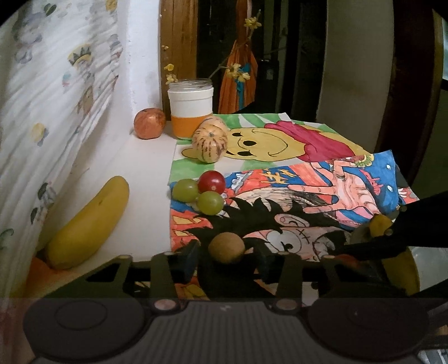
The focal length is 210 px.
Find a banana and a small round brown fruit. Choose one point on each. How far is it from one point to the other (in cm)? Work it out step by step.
Banana: pixel (89, 224), depth ≈ 14.9 cm
Small round brown fruit: pixel (227, 247), depth ≈ 14.8 cm
Offset across the image ≈ 11.9 cm
Depth offset = 14.9 - 14.8 = 0.1 cm
Distance = √(offset across the image² + depth offset²) = √(11.9² + 0.1²) = 11.9 cm
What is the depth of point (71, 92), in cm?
13.0
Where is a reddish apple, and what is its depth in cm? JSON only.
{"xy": [149, 123], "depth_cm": 34.4}
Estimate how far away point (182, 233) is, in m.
0.18
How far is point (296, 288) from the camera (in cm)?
6.9
